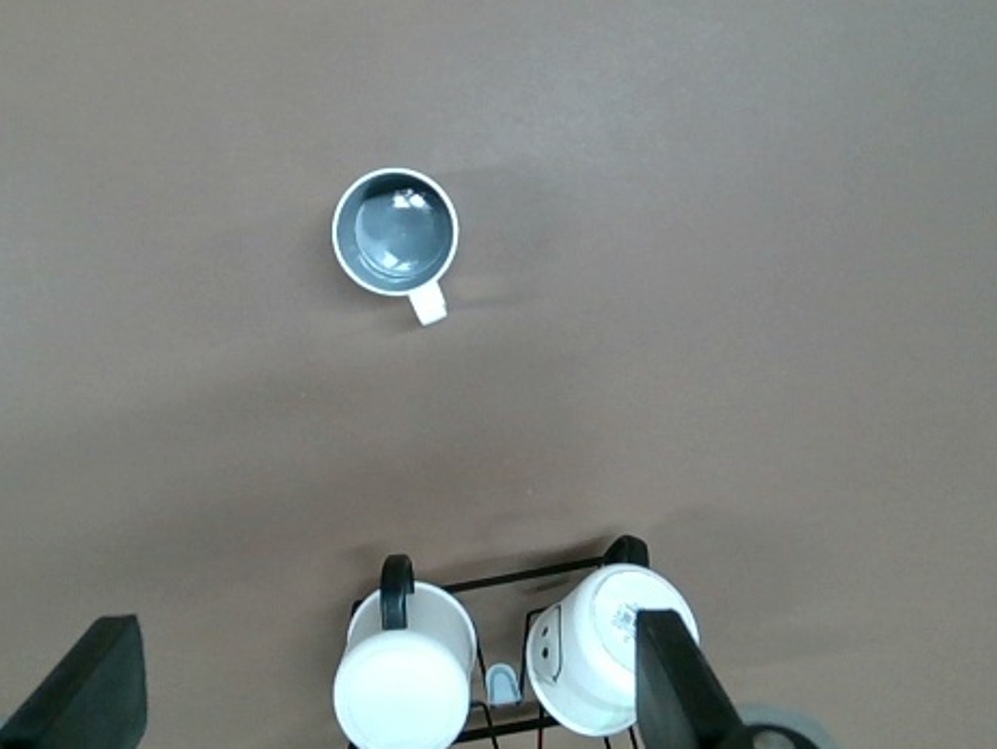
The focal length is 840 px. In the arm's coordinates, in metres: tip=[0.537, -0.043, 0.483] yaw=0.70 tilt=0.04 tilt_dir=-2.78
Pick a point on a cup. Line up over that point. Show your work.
Cup: pixel (404, 670)
Spot straight below the gripper: (448, 335)
Offset right in the picture ≈ -0.026 m
Offset up in the picture ≈ -0.189 m
Picture right, in the arm's axes = (cos(yaw), sin(yaw)) = (cos(0.70), sin(0.70)) = (0.765, 0.644)
Picture up, in the arm's axes = (-sin(yaw), cos(yaw)) = (-0.644, 0.765)
Move = offset right × picture right + offset up × picture up = -0.026 × (0.765, 0.644) + (-0.189) × (-0.644, 0.765) = (0.102, -0.161) m
Goal = tip + move = (0.537, -0.043) + (0.102, -0.161) = (0.639, -0.204) m
Length of the move = √(0.102² + (-0.161)²) = 0.191 m
Lined up to begin with (within 0.02 m)? 0.191 ≥ 0.02, so no
